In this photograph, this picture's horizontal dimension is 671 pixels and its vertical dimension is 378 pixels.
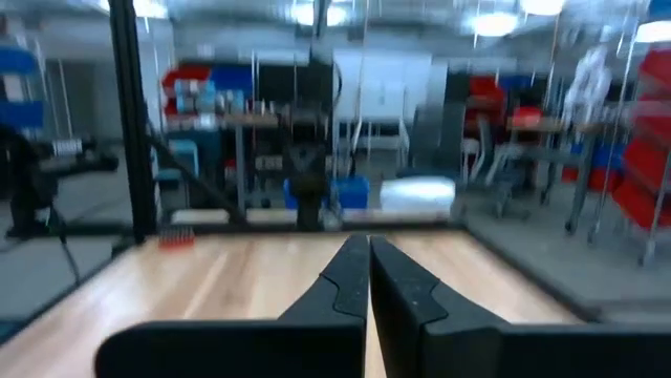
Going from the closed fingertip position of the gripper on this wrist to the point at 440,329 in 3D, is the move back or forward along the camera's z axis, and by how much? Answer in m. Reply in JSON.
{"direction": "back", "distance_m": 0.055}

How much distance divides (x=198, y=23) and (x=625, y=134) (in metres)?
4.84

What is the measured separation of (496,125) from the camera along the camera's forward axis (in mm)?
4015

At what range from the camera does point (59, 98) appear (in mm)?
4000

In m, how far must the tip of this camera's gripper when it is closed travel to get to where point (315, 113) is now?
0.54

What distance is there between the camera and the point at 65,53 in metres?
3.94

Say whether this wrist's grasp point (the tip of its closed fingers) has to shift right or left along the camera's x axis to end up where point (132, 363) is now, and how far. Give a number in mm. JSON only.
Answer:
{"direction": "left", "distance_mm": 32}

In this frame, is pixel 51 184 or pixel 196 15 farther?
pixel 196 15

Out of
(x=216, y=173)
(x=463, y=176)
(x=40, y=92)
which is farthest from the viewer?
(x=40, y=92)

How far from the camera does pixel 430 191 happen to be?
190.2cm

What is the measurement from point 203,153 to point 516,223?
9.560ft

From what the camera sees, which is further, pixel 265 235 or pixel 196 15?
pixel 196 15

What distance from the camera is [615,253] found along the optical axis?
8.531ft

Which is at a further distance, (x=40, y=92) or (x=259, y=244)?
(x=40, y=92)

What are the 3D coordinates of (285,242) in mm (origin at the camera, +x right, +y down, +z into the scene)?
(-108, 108, 716)

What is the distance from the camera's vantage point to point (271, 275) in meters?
0.57

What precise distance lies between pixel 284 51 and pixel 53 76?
2.77 m

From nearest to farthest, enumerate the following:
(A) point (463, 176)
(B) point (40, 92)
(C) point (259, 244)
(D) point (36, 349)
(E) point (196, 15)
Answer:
(D) point (36, 349) < (C) point (259, 244) < (A) point (463, 176) < (B) point (40, 92) < (E) point (196, 15)

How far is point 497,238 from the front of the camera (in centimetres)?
290.7

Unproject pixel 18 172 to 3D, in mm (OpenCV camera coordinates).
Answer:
(-653, -37, 688)

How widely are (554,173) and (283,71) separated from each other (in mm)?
3237

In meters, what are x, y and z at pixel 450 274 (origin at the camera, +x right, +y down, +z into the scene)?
(0.197, 0.145, 0.588)

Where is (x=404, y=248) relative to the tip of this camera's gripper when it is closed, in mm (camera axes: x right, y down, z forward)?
(127, 100, 588)

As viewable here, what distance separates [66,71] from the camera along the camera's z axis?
3.99 metres

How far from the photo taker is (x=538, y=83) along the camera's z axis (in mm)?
4417

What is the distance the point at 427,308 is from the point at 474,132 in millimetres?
3997

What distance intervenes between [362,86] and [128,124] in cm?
441.8
